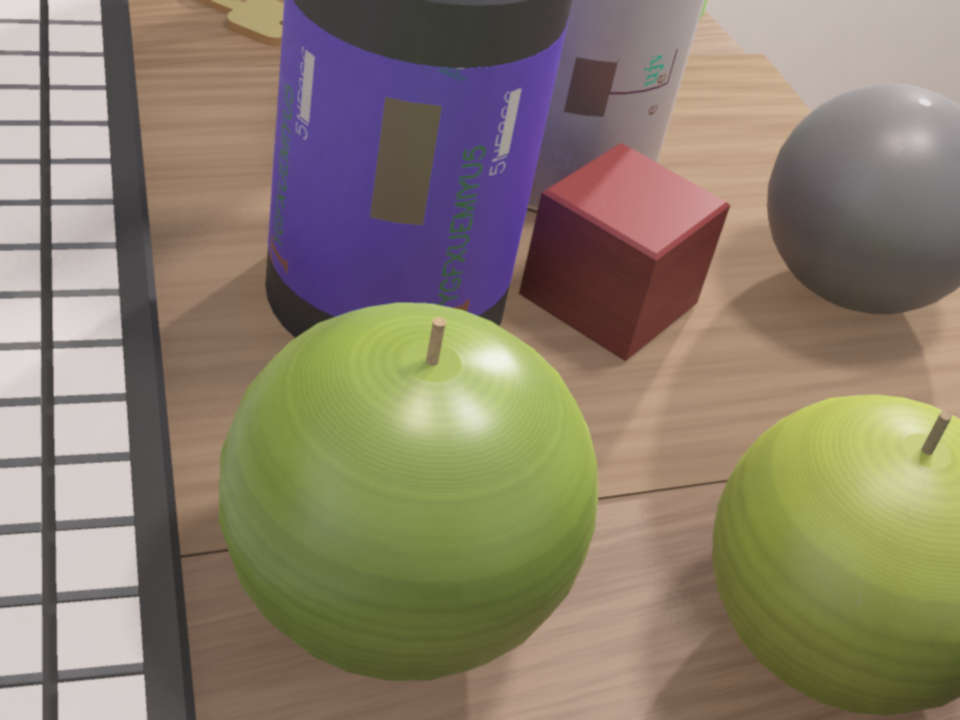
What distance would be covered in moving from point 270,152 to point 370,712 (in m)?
0.203

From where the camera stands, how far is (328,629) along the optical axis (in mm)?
263

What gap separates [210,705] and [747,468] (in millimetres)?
124

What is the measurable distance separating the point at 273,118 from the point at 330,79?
0.447 ft

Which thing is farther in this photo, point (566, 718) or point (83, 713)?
point (566, 718)

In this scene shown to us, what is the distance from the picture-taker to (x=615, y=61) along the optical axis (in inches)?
15.43

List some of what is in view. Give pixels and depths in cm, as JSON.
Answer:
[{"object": "key", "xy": [253, 18], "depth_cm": 48.8}, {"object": "cube", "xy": [622, 249], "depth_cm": 36.7}]

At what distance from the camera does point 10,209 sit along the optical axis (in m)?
0.369

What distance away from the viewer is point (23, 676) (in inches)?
10.54

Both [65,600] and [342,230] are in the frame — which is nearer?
[65,600]

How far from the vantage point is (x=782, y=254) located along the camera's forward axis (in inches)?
16.06

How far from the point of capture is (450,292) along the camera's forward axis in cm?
35.5

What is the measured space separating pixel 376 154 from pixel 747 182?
0.594 ft

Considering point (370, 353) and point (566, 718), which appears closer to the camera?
point (370, 353)

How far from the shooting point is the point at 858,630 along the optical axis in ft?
0.900

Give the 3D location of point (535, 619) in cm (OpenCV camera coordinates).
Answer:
(1.1, 5.1, 27.3)

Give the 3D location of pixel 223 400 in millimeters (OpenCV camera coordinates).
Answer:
(-65, 10, 352)

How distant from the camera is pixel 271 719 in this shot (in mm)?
288
